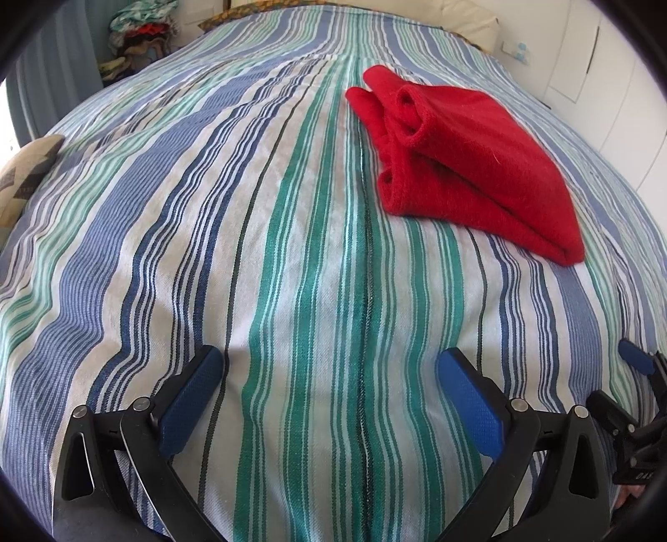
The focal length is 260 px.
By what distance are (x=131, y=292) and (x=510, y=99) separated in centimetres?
91.9

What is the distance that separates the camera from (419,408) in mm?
83

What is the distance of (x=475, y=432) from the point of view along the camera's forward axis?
0.210ft

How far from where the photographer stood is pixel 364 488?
2.52 inches

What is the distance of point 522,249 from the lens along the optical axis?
131mm

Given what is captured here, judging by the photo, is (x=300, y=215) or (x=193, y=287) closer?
(x=193, y=287)

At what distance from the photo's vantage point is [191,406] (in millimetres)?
68

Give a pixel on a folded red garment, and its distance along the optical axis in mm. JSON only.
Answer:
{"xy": [467, 166], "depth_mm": 114}

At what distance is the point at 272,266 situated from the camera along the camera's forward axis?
0.108m

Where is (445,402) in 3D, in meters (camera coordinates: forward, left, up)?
(0.085, -0.045, -0.050)

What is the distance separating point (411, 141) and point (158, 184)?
0.157 metres

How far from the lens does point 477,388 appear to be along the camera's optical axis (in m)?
0.069

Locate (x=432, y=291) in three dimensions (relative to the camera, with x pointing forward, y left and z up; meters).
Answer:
(0.108, -0.045, -0.007)

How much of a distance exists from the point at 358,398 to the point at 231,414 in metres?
0.046

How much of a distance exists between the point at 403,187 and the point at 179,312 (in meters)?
0.121

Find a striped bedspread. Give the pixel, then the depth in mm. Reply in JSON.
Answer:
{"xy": [292, 257], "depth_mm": 111}

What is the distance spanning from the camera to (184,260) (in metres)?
0.106

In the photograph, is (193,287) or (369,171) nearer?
(193,287)

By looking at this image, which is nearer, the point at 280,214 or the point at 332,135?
the point at 280,214
